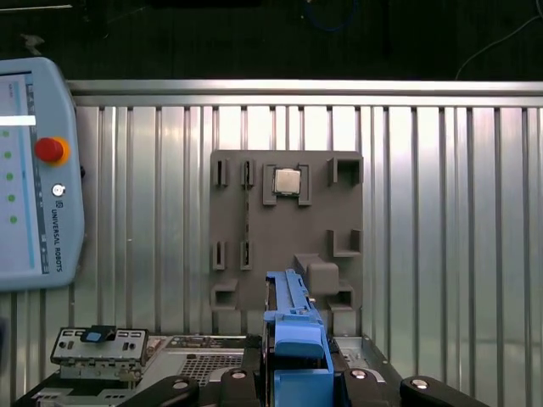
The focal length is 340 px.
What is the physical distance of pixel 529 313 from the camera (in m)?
0.468

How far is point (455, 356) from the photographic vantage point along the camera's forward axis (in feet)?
1.527

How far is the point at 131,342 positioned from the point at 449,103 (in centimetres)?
50.1

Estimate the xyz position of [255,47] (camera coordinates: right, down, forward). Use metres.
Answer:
(-0.062, -0.629, 1.308)

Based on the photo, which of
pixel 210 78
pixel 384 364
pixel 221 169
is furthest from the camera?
pixel 210 78

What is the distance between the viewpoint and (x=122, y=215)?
0.460 meters

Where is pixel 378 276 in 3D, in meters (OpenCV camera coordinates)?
(0.149, 0.097, 0.466)

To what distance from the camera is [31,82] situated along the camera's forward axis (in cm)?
42.5

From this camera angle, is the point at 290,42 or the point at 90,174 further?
the point at 290,42

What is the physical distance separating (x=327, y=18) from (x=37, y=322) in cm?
136.1

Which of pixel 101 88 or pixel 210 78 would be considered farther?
pixel 210 78

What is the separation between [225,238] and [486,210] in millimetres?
369

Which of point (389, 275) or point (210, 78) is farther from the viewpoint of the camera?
point (210, 78)

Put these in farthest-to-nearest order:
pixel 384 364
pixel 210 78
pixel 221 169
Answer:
pixel 210 78 > pixel 221 169 > pixel 384 364

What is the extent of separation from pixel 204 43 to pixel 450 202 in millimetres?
1168

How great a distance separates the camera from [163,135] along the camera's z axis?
0.463 meters

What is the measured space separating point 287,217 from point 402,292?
0.193 meters

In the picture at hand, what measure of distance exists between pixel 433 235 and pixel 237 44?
3.730 ft

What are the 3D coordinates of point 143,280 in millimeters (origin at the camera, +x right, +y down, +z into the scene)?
(-176, 100, 459)

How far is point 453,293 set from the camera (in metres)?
0.467

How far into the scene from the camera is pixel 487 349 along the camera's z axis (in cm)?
46.6

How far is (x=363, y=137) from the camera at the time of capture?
46.8 cm

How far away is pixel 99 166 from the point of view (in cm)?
46.1
